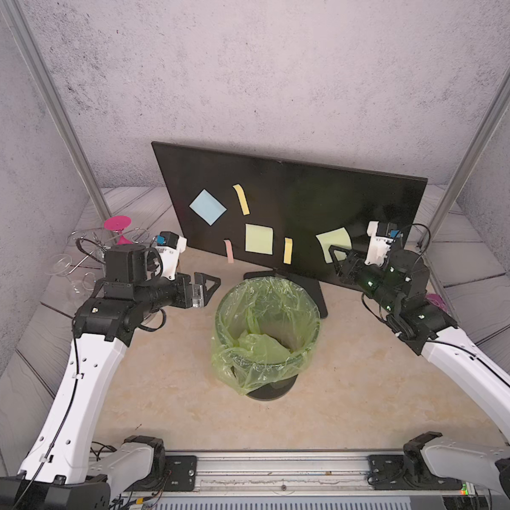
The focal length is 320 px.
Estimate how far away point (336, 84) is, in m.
0.844
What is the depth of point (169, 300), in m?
0.608
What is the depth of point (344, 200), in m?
0.893
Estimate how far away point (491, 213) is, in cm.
92.2
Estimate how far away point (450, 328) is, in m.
0.531
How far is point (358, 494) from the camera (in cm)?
72.4
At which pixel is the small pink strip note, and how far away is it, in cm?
(230, 253), 93.1 cm
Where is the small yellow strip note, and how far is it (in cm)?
(288, 242), 82.2 cm
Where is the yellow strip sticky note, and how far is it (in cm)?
(245, 208), 77.2 cm
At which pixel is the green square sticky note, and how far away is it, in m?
(259, 239), 0.829 m
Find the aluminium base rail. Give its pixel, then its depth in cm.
(189, 474), 74.2 cm
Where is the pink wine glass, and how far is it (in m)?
(119, 222), 0.911 m
